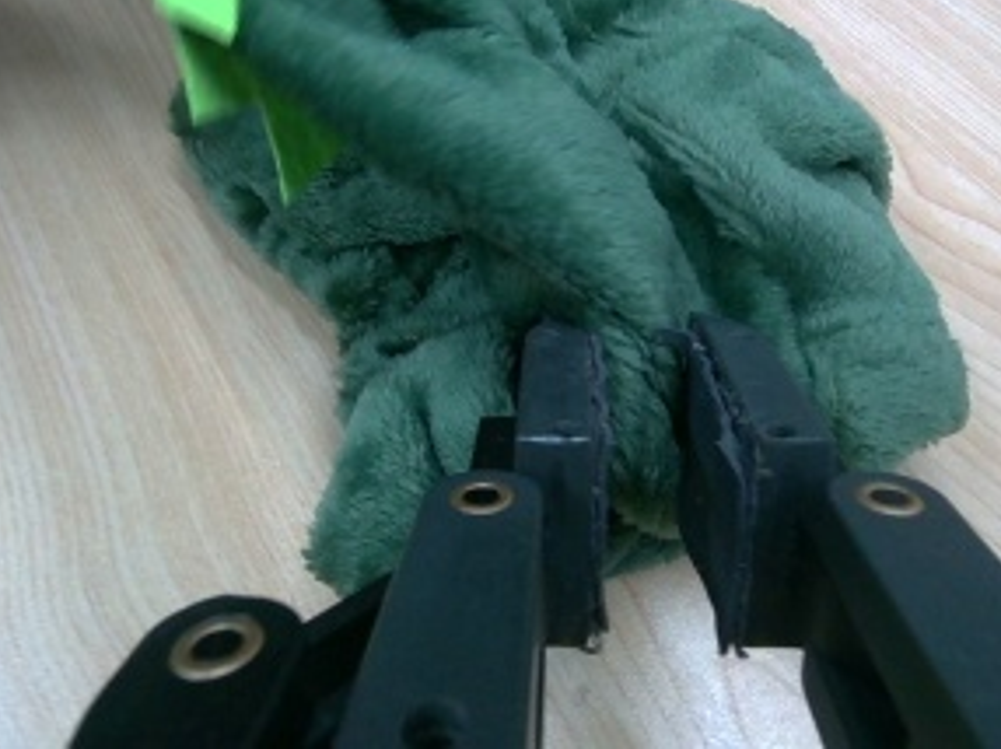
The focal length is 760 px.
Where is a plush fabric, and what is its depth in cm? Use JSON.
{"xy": [607, 173], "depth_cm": 10.2}
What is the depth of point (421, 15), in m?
0.122
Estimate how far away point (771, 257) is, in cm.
11.5
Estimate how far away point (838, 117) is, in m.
0.130
